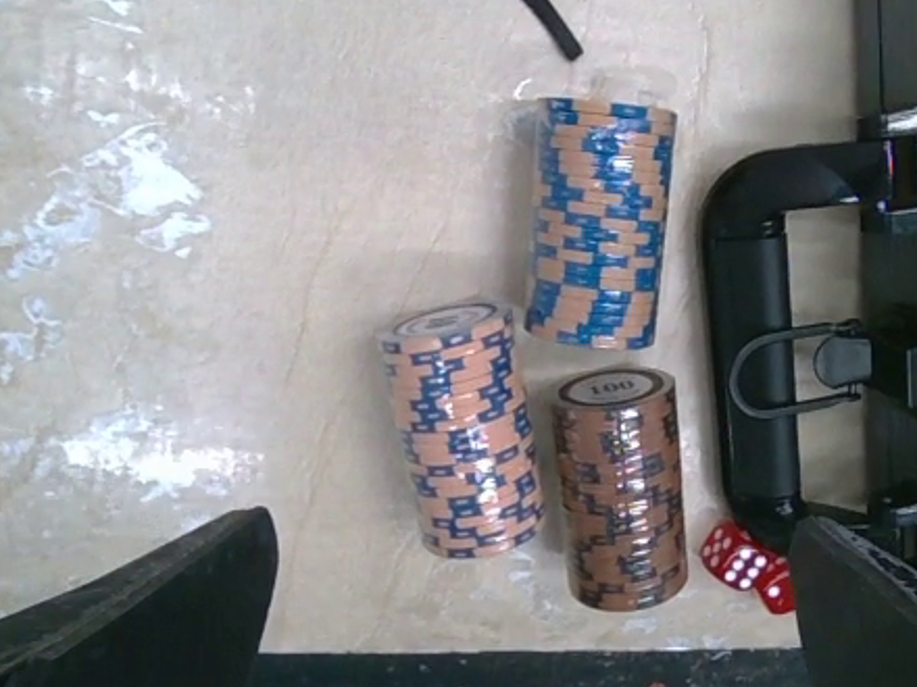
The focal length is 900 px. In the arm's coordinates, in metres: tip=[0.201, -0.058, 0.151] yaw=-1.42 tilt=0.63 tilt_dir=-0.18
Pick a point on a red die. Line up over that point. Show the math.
Red die: at (732, 554)
Where the gripper would land: (458, 379)
Gap right in the picture ≈ 0.096 m
Gap up in the picture ≈ -0.073 m
Picture right, in the arm's axes = (cos(yaw), sin(yaw)) = (cos(-1.42), sin(-1.42)) = (0.150, -0.989)
Picture up, in the arm's axes = (-sin(yaw), cos(yaw)) = (0.989, 0.150)
Move = gap right · picture right + gap up · picture up = 0.096 · (0.150, -0.989) + (-0.073) · (0.989, 0.150) = (-0.058, -0.106) m
New position = tip + move = (0.201, -0.058) + (-0.058, -0.106) = (0.143, -0.164) m
Distance to move = √((-0.058)² + (-0.106)²) = 0.121 m
Lined up already (within 0.02 m)? 0.121 ≥ 0.02, so no
